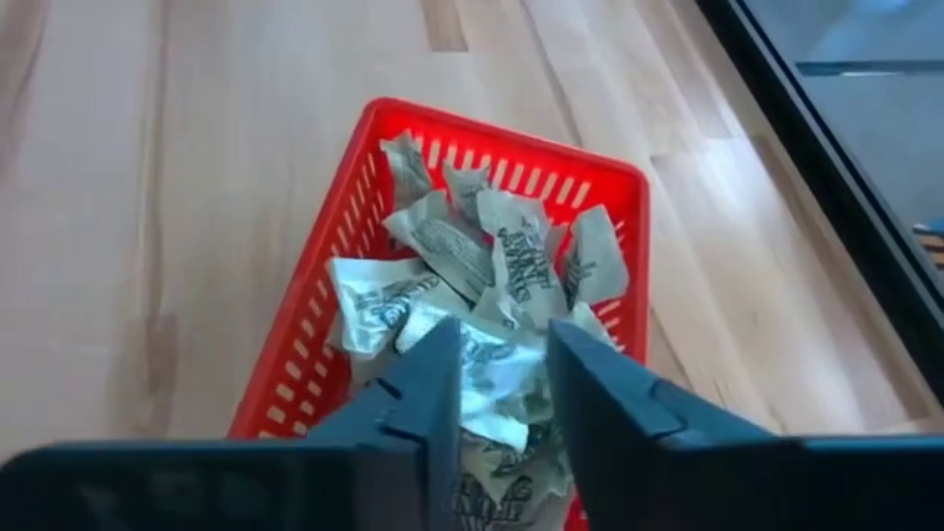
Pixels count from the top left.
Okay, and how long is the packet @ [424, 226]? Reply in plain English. The overall length of the packet @ [424, 226] works out to 4.3 centimetres.
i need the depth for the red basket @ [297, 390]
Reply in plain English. From the lens, the red basket @ [297, 390] is about 14.8 centimetres away.
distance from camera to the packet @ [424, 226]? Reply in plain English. The distance from the camera to the packet @ [424, 226] is 18.3 centimetres.
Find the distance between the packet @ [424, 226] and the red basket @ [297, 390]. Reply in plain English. distance from the packet @ [424, 226] to the red basket @ [297, 390] is roughly 7.3 centimetres
